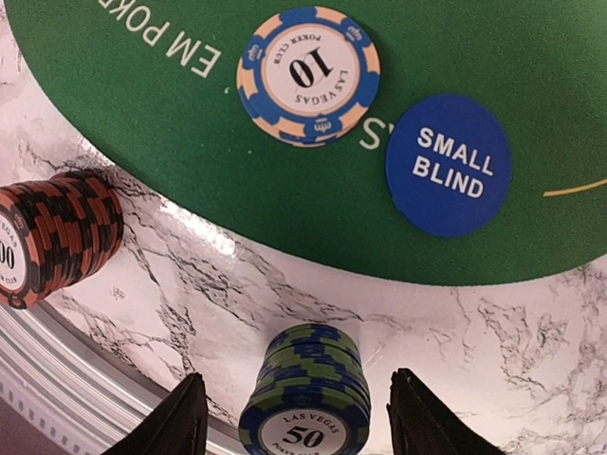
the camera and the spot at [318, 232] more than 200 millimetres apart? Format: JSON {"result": false}
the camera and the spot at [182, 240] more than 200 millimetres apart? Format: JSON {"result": false}
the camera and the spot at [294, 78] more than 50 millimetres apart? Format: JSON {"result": true}
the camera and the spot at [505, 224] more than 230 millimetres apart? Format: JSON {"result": false}
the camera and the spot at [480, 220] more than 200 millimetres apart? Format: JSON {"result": false}
